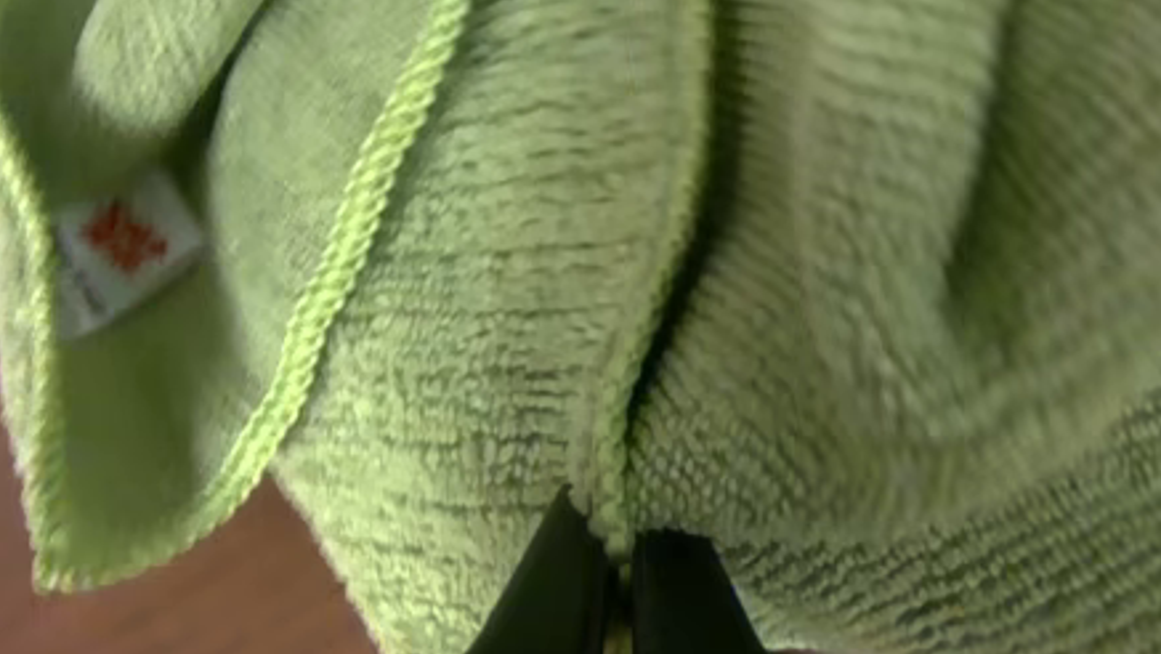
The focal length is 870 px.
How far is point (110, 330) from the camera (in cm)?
11.4
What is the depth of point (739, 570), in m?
0.09
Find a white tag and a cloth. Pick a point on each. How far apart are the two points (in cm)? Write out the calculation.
White tag: pixel (131, 237), depth ~ 12.0 cm
Cloth: pixel (803, 131), depth ~ 9.1 cm
Offset in the image plane ~ 8.9 cm
Depth offset = 12.0 - 9.1 = 2.9 cm
Total distance = sqrt(offset in the image plane**2 + depth offset**2) = sqrt(8.9**2 + 2.9**2) = 9.4 cm
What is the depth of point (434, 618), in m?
0.10
